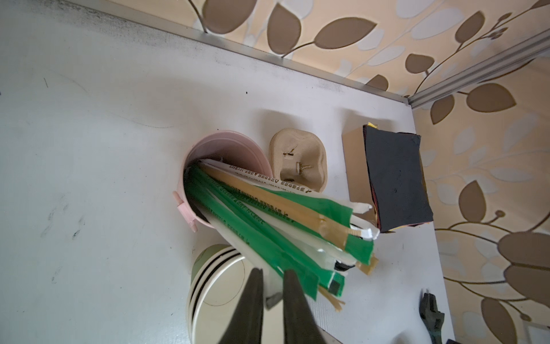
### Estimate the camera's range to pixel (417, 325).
Approximately 46.1 centimeters.

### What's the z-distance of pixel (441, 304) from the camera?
It's roughly 52.1 centimeters from the lens.

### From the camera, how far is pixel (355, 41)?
It's roughly 40.2 centimeters from the lens.

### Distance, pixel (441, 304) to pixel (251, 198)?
The distance is about 66.3 centimeters.

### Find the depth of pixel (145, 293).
Looks like 23.5 centimeters.

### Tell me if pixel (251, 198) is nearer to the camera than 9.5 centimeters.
no

